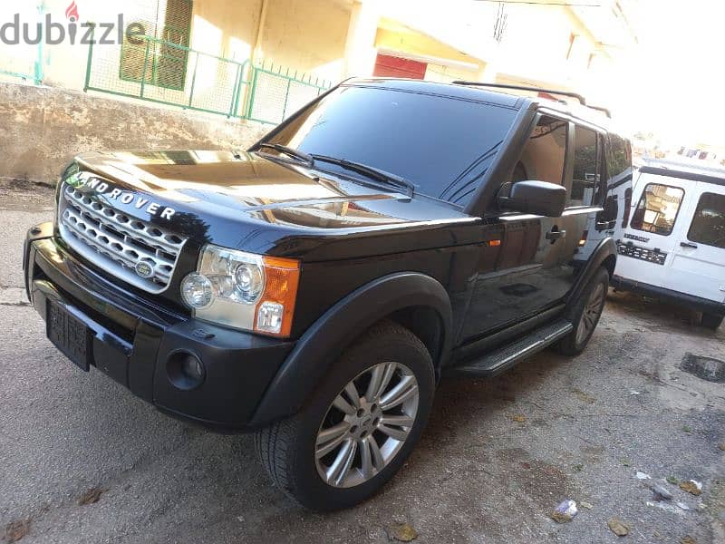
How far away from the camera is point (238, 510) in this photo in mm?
2496

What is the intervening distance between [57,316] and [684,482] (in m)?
3.49

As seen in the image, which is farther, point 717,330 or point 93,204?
point 717,330

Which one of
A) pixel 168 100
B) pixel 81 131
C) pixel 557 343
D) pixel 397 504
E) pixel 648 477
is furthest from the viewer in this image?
pixel 168 100

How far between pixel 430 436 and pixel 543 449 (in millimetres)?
723

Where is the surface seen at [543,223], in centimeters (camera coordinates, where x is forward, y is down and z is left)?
(357, -29, -110)

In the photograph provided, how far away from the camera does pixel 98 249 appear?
8.03 feet

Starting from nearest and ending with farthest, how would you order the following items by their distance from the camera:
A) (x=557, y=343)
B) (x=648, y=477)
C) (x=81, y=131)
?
(x=648, y=477) < (x=557, y=343) < (x=81, y=131)

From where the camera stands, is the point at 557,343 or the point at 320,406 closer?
the point at 320,406

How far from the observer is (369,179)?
313 cm

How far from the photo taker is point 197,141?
796 cm

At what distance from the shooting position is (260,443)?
2.31 meters

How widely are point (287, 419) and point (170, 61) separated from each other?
8282 millimetres

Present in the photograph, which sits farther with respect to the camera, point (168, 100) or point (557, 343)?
point (168, 100)

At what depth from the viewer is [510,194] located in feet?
9.86

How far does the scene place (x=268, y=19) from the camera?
41.8ft

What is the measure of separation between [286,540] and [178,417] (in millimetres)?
717

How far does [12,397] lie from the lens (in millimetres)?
2955

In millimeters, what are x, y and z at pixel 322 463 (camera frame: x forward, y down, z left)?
(2482, 809, 170)

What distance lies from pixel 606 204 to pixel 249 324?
12.0 ft

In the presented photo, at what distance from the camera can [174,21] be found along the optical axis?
36.2 ft

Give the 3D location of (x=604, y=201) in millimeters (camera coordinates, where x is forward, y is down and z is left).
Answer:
(4699, -561, -1931)

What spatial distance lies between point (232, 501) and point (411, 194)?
1682 mm
